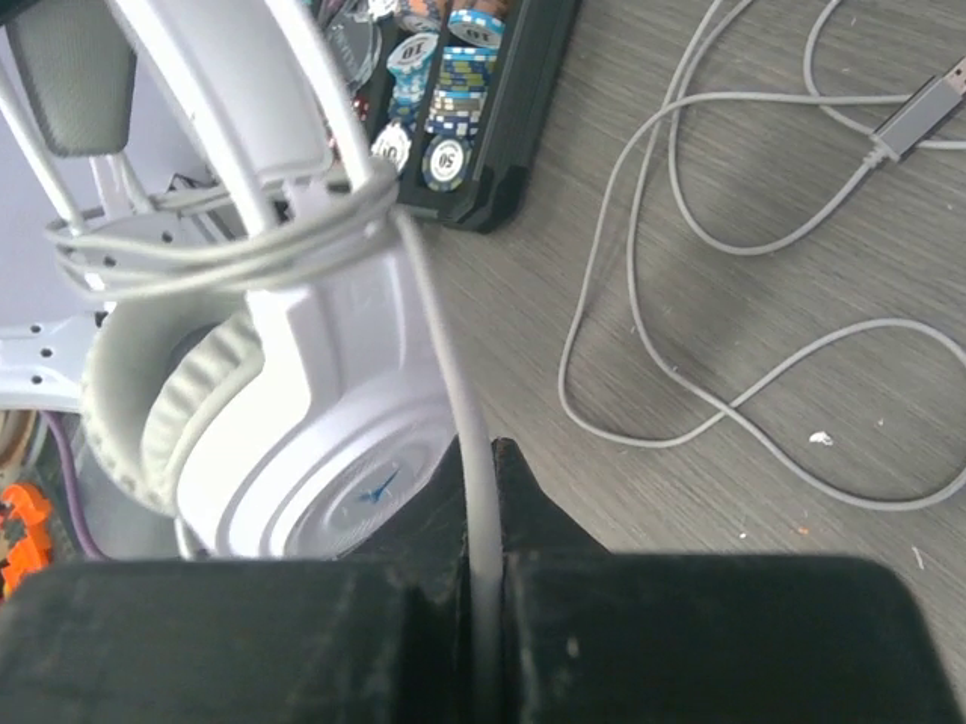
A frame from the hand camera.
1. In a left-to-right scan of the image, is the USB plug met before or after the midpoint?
after
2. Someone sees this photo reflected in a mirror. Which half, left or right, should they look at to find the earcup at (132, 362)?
right
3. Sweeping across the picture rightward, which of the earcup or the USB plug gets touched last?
the USB plug
